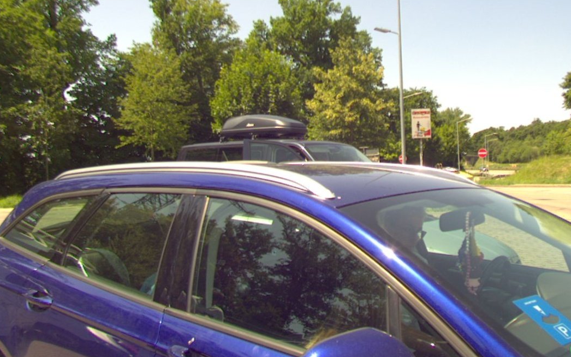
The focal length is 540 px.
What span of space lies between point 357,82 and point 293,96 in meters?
11.8

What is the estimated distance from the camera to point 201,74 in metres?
52.8

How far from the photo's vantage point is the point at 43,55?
99.0 ft

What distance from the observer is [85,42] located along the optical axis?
123ft

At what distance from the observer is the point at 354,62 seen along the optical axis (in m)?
24.7

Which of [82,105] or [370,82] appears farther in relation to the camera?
[82,105]

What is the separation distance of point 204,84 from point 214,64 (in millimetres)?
2136

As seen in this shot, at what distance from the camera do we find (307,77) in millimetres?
67570

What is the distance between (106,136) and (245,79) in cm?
1132

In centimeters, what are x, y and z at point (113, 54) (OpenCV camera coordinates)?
(-1361, -967, 4414)

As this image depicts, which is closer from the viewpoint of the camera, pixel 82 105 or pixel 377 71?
pixel 377 71

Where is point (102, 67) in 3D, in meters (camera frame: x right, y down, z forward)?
(-14.26, -8.46, 43.44)

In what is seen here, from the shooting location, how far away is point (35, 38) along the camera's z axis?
30683mm

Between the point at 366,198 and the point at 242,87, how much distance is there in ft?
108

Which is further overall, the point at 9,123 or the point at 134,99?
the point at 134,99

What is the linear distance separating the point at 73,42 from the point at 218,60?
14180 millimetres

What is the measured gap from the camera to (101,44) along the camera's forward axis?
44.2 m

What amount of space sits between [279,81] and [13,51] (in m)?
15.1

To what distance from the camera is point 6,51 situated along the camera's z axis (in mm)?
29368

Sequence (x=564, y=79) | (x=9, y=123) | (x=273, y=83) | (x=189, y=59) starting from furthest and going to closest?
(x=564, y=79), (x=189, y=59), (x=273, y=83), (x=9, y=123)

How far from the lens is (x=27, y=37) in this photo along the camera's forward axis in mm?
30821

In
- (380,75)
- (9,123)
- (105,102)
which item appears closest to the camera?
(380,75)

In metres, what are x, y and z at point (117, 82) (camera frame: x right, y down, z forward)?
(-12.01, -6.69, 39.73)
